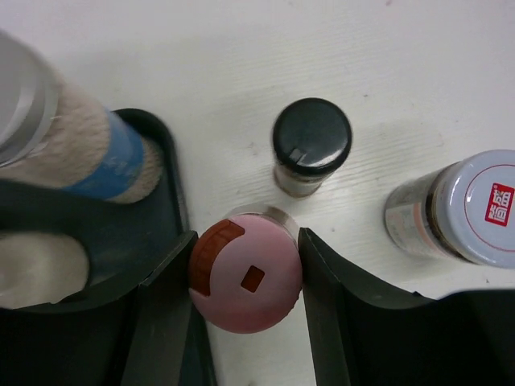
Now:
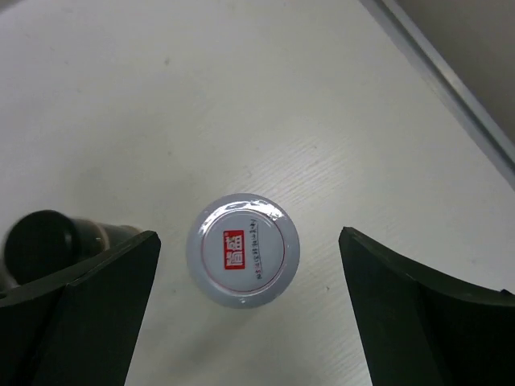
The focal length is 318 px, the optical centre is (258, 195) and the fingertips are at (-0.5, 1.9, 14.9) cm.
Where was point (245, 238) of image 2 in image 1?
[514, 197]
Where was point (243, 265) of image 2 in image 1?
[505, 223]
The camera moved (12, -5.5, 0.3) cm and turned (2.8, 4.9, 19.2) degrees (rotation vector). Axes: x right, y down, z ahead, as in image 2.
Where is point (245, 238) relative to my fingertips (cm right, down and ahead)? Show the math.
Match in image 1: (514, 197)
Lens distortion: small
With the camera's turn undone = (514, 197) rotated by (-2.8, -4.9, -19.2) degrees = (461, 137)
Parallax in x = 461 - 245 = 216 px
Pixels from centre = 461 - 258 = 203 px
Depth = (focal length * move right - pixels from centre * move ahead) / parallax = (318 * 12 - 203 * 0.3) / 216 = (3816 - 60.9) / 216 = 3755.1 / 216 = 17.4 cm
Right of the camera = (x - centre x) * depth / focal length = (245 - 258) * 17.4 / 318 = -0.7 cm
Down from the camera = (y - centre y) * depth / focal length = (238 - 195) * 17.4 / 318 = 2.4 cm
Offset = (right, down, depth) - fingertips = (-0.7, 2.4, 17.4) - (-0.5, 1.9, 14.9) = (-0.2, 0.5, 2.5) cm
Between the fingers? no
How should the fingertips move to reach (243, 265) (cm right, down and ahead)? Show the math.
Match in image 1: (505, 223)
Lens distortion: small
With the camera's turn undone = (505, 223) rotated by (-2.8, -4.9, -19.2) degrees = (463, 163)
Parallax in x = 463 - 243 = 220 px
Pixels from centre = 463 - 258 = 205 px
Depth = (focal length * move right - pixels from centre * move ahead) / parallax = (318 * 12 - 205 * 0.3) / 220 = (3816 - 61.5) / 220 = 3754.5 / 220 = 17.1 cm
Right of the camera = (x - centre x) * depth / focal length = (243 - 258) * 17.1 / 318 = -0.8 cm
Down from the camera = (y - centre y) * depth / focal length = (265 - 195) * 17.1 / 318 = 3.8 cm
Offset = (right, down, depth) - fingertips = (-0.8, 3.8, 17.1) - (-0.5, 1.9, 14.9) = (-0.3, 1.9, 2.2) cm
Between the fingers? no
